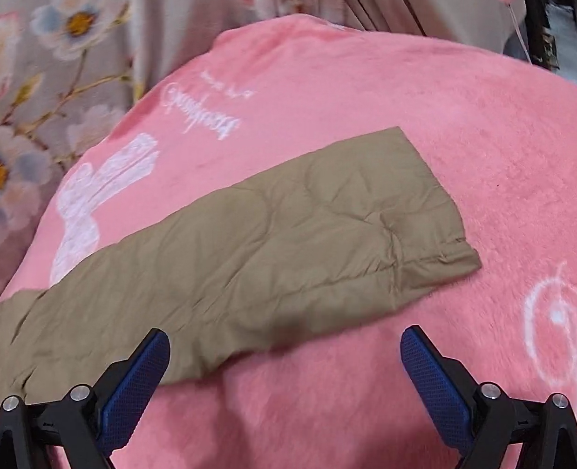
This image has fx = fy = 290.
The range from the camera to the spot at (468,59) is 0.283 m.
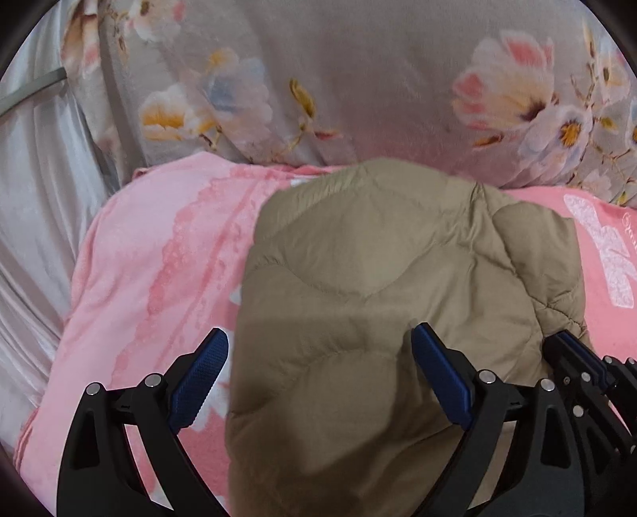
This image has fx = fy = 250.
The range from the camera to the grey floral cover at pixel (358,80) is 0.263 m.
